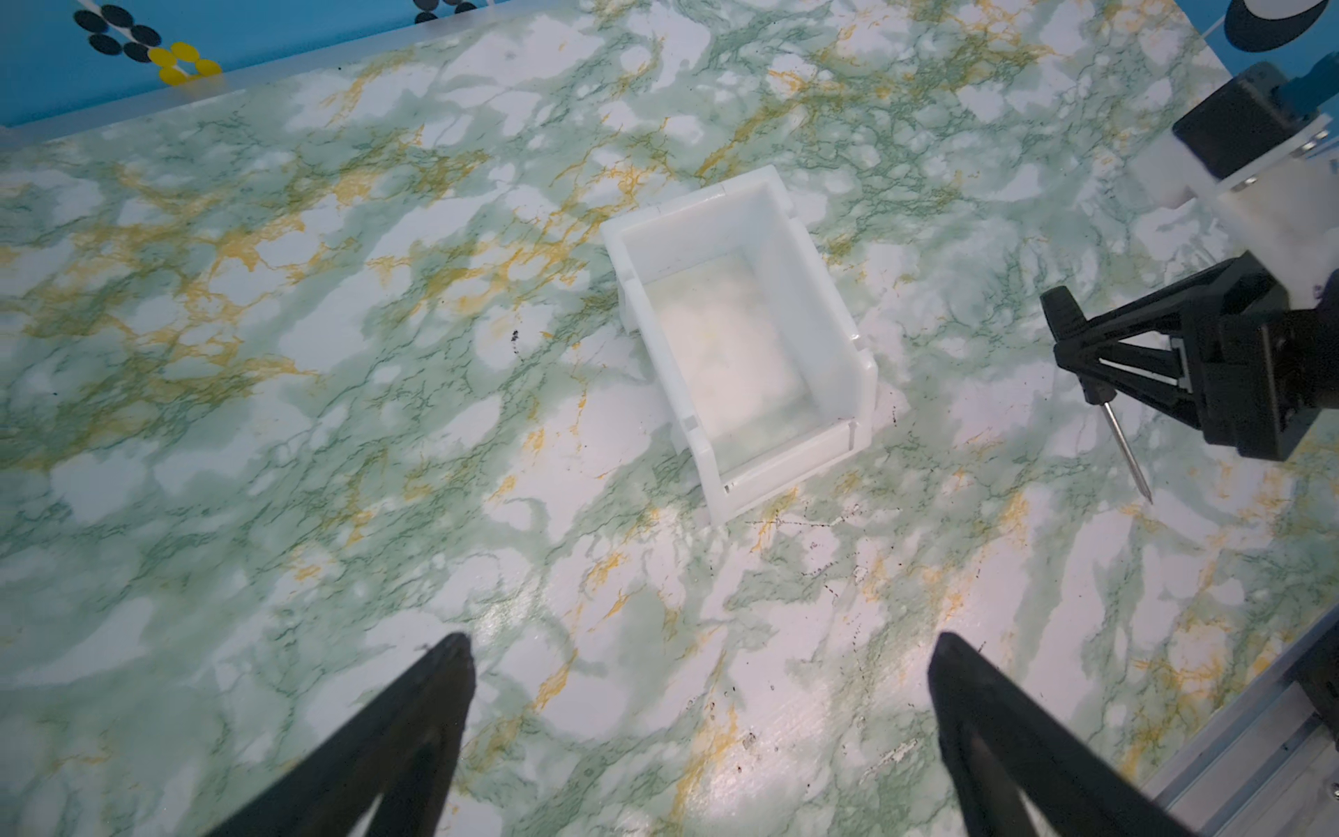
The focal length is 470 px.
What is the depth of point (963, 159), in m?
0.42
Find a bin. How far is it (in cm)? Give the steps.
Location: (811, 283)
Endpoints: (678, 198), (811, 476)
Size in pixels = √((811 − 678)² + (476 − 198)²) = 308 px
Real size ≈ 18.3 cm
Distance = focal length × real size / size in pixels = 470 × 18.3 / 308 = 27.9 cm
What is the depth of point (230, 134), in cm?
33.5
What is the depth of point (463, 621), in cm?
28.7
